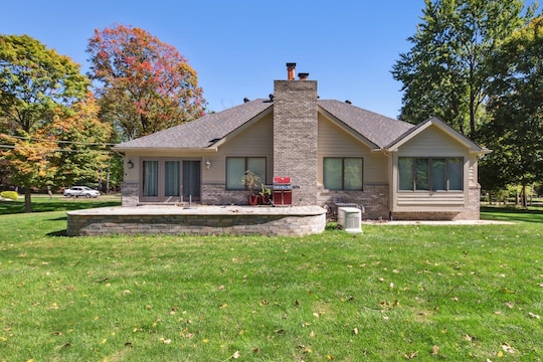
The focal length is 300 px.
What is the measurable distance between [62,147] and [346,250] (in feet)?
69.3

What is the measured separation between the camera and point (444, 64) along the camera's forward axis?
25.4 metres

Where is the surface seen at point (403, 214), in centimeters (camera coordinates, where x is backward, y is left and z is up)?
(-1303, -591, -150)

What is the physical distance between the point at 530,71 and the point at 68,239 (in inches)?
1116

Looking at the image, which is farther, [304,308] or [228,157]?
[228,157]

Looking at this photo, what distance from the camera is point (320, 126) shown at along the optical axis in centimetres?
1327

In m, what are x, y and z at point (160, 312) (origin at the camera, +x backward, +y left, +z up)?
(-4.19, 1.50, -1.79)

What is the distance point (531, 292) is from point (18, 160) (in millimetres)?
24416

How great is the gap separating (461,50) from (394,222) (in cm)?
2129

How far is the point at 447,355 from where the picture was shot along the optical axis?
305cm

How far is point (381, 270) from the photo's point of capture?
5712mm

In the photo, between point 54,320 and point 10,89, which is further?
point 10,89

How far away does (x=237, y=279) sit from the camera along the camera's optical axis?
5418mm

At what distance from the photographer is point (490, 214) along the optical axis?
54.7 ft

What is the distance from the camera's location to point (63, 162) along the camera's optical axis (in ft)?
66.7

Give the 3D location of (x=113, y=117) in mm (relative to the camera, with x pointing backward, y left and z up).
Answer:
(-25135, 12927, 5250)

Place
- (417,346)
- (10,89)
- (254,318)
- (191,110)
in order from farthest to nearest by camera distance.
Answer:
(191,110), (10,89), (254,318), (417,346)

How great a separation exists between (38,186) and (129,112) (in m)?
8.31

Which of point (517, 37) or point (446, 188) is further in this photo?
point (517, 37)

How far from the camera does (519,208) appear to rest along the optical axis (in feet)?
78.4

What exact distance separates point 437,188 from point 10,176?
24.9m

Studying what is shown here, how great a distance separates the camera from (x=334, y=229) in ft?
34.2

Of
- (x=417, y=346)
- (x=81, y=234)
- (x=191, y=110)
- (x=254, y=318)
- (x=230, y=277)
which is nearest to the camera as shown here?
(x=417, y=346)
